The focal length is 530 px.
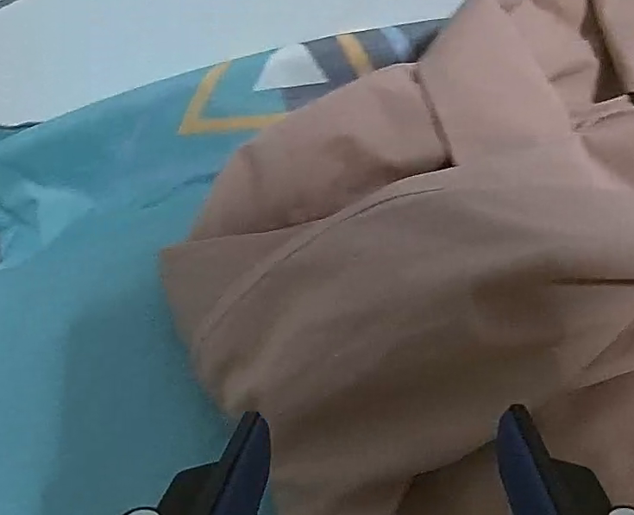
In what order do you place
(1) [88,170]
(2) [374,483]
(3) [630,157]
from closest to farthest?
(2) [374,483] → (3) [630,157] → (1) [88,170]

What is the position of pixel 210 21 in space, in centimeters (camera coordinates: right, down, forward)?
(-7.1, -15.0, 31.4)

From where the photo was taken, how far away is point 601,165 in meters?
0.206

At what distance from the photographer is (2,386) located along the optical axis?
0.806 ft

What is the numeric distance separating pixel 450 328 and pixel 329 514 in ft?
0.212

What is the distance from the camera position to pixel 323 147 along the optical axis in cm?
24.1

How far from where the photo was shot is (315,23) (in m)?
0.323

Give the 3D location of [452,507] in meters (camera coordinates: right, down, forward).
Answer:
(0.038, 0.073, 0.140)

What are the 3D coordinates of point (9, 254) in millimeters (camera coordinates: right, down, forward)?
(-232, -7, 354)

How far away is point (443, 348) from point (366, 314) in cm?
2.5

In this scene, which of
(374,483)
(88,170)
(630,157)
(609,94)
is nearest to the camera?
(374,483)

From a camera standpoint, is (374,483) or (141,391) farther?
(141,391)

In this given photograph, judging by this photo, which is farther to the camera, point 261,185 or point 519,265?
point 261,185

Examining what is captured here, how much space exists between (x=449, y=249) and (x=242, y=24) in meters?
0.234

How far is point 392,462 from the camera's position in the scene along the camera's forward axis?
144mm

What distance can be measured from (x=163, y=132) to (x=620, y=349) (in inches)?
11.72

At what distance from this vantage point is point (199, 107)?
33.4 cm

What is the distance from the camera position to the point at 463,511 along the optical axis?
0.138 metres

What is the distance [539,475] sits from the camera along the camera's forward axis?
0.082 m

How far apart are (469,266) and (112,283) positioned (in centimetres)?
20.9

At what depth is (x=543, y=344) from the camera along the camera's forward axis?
15.0cm

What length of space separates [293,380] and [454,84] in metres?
0.156
